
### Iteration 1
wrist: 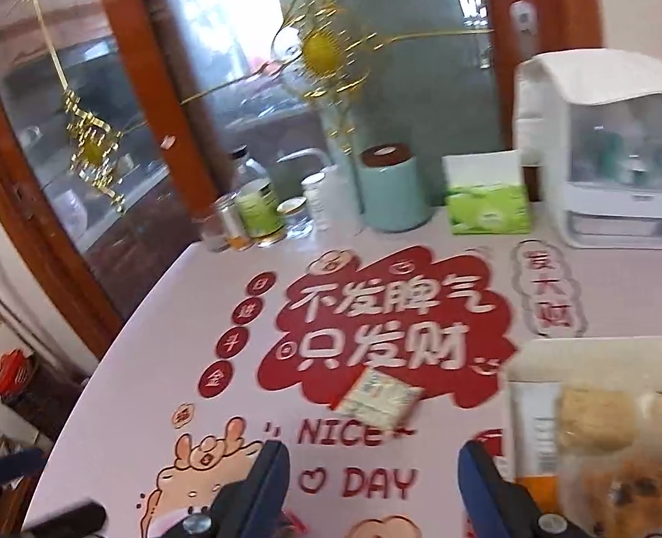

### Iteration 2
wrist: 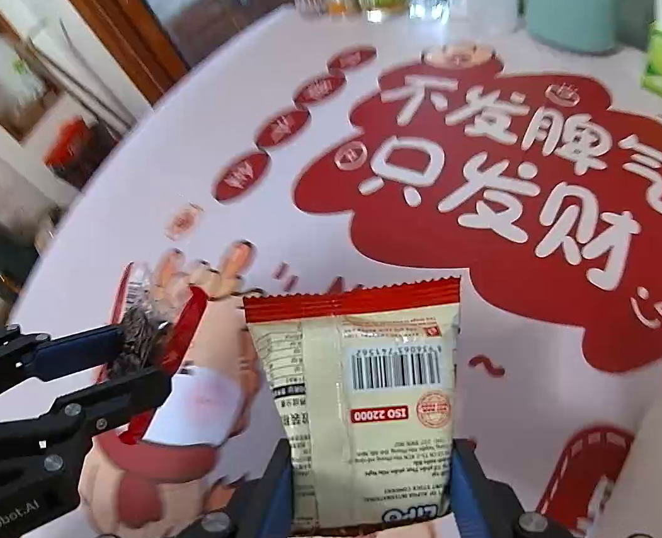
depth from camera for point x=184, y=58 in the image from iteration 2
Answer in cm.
Approximately 100.5 cm.
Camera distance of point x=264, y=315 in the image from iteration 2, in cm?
Approximately 11.5 cm.
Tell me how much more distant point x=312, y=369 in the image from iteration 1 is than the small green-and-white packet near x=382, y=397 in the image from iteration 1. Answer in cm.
8.0 cm, approximately.
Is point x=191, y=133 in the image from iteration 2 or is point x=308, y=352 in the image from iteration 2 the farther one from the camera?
That's point x=191, y=133 in the image from iteration 2.
